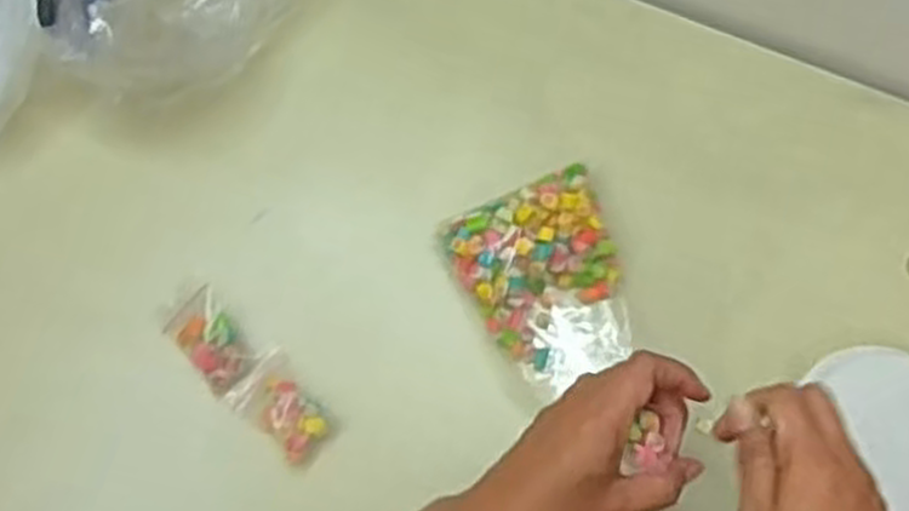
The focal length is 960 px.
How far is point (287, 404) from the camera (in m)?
0.666
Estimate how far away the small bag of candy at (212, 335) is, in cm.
69.7
